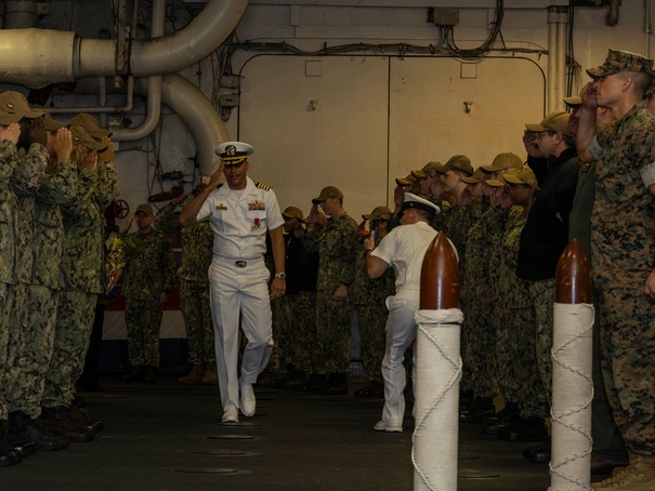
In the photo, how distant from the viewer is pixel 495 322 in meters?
8.33

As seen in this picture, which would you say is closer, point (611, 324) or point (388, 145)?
point (611, 324)

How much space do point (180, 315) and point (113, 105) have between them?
7.90ft

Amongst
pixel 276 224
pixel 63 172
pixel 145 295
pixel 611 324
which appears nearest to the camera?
pixel 611 324

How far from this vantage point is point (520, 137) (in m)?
14.5

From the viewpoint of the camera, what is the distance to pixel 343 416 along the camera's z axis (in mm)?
9011

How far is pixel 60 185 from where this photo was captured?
6524 mm

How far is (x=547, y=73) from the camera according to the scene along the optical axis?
47.5ft

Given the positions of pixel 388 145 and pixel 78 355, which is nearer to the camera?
pixel 78 355

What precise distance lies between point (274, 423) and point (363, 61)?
6.87 m

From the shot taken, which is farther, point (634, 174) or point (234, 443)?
point (234, 443)

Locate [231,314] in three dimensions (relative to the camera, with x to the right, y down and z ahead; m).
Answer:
(-0.62, 0.44, 8.20)

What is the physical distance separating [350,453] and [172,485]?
1537 mm

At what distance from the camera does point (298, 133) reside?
1437cm

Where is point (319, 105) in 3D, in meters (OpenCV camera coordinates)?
(-0.09, -1.56, 14.36)

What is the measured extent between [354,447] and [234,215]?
6.48 ft

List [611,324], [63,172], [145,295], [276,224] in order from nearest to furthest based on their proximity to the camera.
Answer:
1. [611,324]
2. [63,172]
3. [276,224]
4. [145,295]

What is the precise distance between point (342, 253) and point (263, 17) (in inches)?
144

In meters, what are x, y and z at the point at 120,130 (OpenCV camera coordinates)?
(-2.22, -1.24, 13.74)

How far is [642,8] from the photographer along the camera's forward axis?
575 inches

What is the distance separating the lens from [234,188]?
8.39 metres

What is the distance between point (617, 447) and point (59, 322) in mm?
3109

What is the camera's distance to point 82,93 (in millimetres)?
14043
